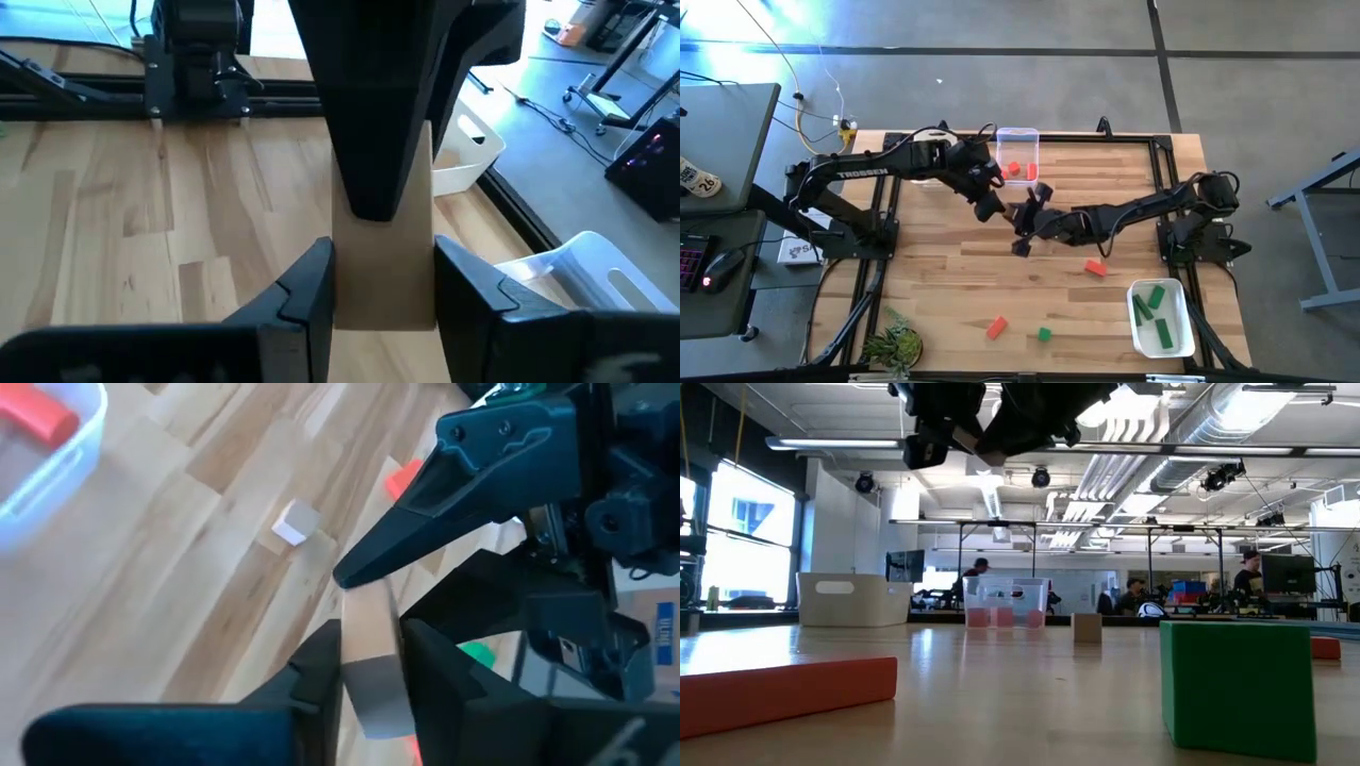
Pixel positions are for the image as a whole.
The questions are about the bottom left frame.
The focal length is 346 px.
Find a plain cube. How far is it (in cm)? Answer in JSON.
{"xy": [295, 524], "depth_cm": 31.8}
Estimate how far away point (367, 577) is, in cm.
11.9
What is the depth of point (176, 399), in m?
0.31
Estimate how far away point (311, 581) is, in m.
0.35
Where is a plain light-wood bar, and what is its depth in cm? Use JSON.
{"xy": [371, 662], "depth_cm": 8.5}
